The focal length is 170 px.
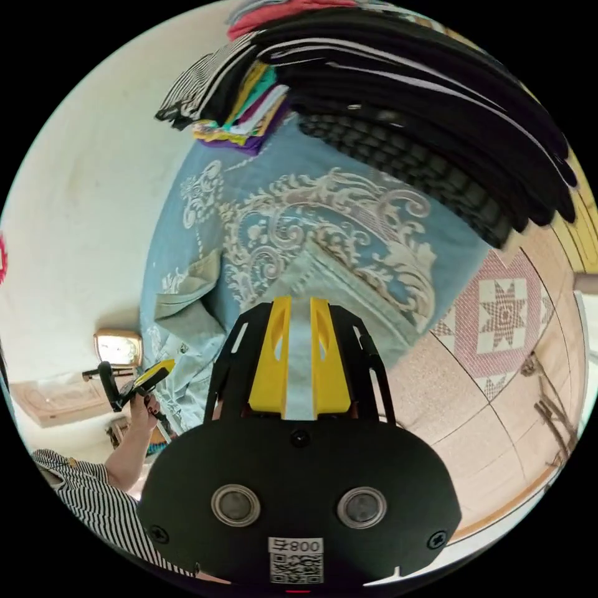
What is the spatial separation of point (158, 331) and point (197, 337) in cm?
46.3

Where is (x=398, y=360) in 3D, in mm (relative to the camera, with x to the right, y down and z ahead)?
(152, 85, 228)

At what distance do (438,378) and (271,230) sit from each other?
0.38 metres

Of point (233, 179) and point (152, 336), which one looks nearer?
point (233, 179)

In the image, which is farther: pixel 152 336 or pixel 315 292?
pixel 152 336

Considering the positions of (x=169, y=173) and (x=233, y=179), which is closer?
(x=233, y=179)

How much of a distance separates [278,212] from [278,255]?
79mm

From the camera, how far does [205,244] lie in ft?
1.31

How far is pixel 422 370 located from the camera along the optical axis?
217 millimetres

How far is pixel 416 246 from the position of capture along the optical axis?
193 mm

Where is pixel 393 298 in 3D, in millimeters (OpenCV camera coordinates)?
(130, -7, 215)

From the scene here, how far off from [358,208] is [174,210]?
647 millimetres

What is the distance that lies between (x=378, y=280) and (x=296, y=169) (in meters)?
0.24

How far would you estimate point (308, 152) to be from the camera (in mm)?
248

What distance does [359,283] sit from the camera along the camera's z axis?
0.23 m

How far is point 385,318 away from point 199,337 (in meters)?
0.37

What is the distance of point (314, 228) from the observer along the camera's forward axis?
0.26 meters

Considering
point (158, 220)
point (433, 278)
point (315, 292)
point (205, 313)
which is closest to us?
point (433, 278)

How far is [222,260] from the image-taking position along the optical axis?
0.37m

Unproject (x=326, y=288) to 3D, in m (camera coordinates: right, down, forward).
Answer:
(0.043, -0.023, 0.260)

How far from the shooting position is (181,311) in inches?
13.52

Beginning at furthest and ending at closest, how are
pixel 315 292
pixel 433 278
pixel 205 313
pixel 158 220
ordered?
pixel 158 220
pixel 205 313
pixel 315 292
pixel 433 278

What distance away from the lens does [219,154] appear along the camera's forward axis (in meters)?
0.37
